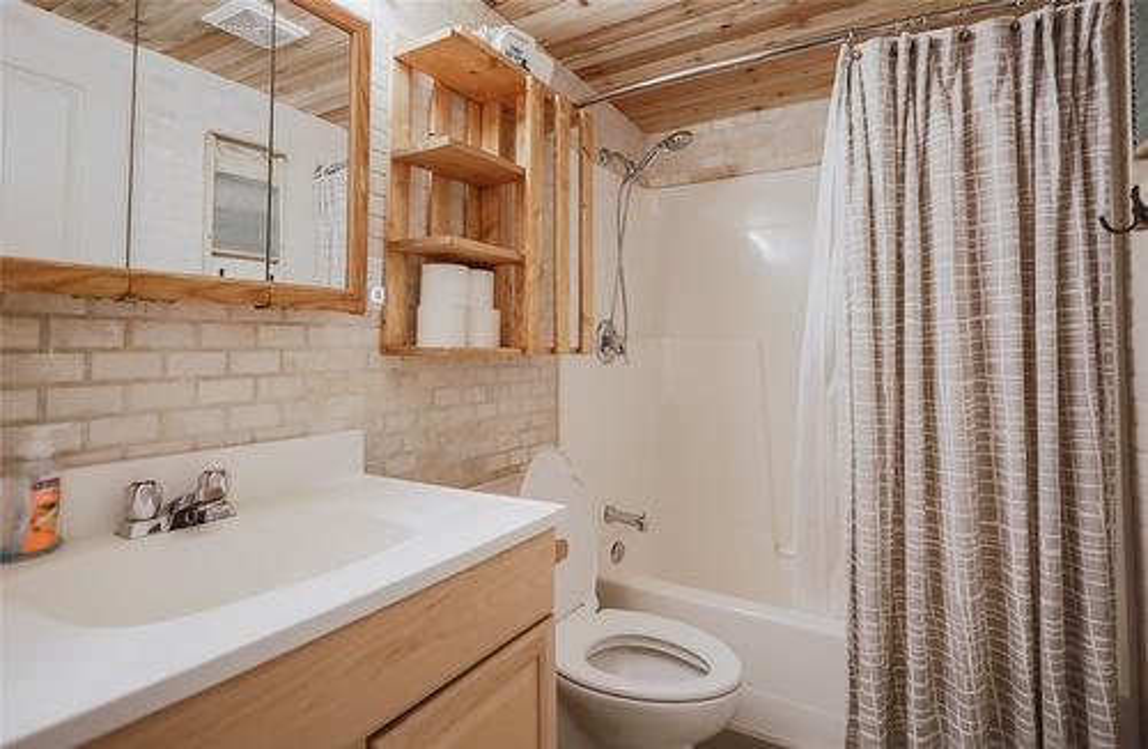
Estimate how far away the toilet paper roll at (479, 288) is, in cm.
144.7
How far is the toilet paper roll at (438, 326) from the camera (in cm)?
134.6
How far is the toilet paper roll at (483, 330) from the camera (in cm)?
145.0
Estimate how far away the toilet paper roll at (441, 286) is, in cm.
136.1
